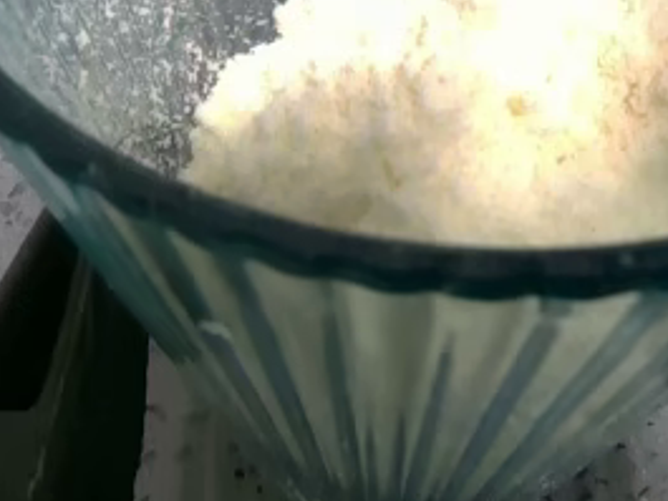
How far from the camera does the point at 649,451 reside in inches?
5.41

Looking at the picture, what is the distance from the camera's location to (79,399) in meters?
0.080

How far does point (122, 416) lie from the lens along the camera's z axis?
0.309 feet

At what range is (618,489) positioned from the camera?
13.5 cm

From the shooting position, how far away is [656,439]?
0.139 metres

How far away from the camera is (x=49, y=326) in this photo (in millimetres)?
88

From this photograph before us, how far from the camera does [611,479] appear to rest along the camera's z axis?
0.136 meters

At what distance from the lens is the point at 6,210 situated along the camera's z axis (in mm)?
167
